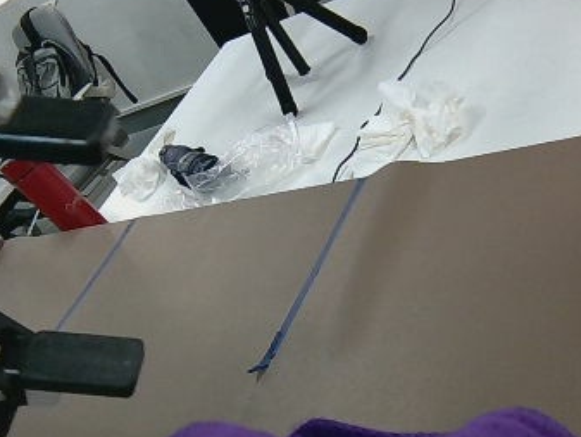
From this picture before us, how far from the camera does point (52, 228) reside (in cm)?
134.1

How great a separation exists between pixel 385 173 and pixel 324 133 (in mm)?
374

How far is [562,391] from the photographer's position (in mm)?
493

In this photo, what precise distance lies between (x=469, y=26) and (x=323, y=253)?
54.3cm

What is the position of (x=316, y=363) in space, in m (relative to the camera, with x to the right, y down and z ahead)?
(0.021, 0.120, 0.653)

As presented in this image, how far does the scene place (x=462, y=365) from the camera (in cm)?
55.8

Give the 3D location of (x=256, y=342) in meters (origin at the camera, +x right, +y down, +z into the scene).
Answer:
(-0.032, 0.114, 0.724)

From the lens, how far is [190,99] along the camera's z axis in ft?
5.333

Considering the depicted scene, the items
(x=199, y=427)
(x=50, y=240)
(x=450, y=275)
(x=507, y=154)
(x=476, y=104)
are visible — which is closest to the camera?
(x=199, y=427)

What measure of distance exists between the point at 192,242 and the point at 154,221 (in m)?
0.133

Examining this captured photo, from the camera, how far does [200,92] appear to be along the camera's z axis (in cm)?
162.5

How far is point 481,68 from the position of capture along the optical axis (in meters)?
1.052

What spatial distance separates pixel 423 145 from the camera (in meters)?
0.991

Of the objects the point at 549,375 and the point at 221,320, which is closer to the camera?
the point at 549,375

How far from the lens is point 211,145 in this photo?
1389mm

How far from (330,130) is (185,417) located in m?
0.574

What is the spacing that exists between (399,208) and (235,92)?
82.6 cm

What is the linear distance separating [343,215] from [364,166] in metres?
0.252

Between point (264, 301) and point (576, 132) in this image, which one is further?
point (576, 132)

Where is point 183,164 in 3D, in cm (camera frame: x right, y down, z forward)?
(-17.2, -8.6, 129.7)

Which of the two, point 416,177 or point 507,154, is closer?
point 507,154

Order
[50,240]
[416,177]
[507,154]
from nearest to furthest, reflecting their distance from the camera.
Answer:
[507,154], [416,177], [50,240]

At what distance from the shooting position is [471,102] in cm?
101.0
